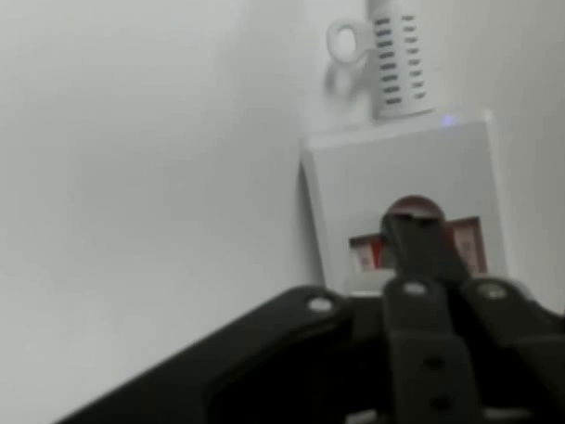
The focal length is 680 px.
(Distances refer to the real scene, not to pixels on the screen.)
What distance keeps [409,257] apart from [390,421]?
0.193 ft

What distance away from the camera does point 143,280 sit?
0.21m

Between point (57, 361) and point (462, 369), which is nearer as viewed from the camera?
point (462, 369)

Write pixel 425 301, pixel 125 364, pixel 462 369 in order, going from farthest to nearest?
1. pixel 125 364
2. pixel 425 301
3. pixel 462 369

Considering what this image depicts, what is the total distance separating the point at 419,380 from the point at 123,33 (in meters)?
0.15

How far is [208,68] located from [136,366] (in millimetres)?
97

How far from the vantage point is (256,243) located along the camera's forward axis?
211 millimetres

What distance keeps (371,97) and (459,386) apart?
0.398ft

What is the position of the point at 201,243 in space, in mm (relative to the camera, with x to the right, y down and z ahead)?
(-25, 10, 212)

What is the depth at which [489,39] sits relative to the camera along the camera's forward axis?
19.8cm

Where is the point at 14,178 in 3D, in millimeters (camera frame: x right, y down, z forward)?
(-83, -10, 211)

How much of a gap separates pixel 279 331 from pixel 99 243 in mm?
116

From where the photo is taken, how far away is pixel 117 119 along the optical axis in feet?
0.68

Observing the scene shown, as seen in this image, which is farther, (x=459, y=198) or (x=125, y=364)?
(x=125, y=364)

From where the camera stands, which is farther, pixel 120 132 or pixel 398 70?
pixel 120 132

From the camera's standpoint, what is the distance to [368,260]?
17.1 centimetres

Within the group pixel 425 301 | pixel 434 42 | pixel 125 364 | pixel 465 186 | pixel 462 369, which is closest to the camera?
pixel 462 369

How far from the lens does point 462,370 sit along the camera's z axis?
9.7 cm

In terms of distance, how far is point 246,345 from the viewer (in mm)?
109

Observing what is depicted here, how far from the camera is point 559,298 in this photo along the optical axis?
211mm

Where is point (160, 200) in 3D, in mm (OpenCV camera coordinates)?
(-38, -4, 210)

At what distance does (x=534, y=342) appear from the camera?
10.4cm

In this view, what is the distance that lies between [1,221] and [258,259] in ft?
0.27
